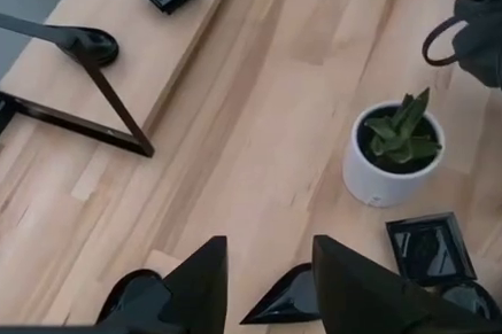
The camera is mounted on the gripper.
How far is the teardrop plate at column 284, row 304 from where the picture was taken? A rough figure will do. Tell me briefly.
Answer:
33 cm or so.
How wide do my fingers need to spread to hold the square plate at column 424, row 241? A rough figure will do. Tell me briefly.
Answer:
6 cm wide.
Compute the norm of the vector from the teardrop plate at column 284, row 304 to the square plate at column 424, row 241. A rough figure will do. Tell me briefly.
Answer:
Estimated: 14 cm.
